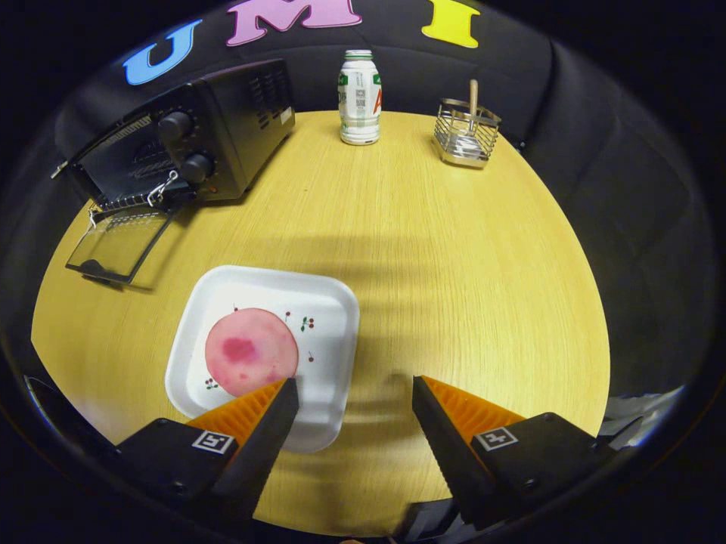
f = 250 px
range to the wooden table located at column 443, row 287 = 0.213 m
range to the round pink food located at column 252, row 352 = 0.174 m
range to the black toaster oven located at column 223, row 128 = 0.179 m
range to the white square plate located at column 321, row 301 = 0.205 m
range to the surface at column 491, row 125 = 0.261 m
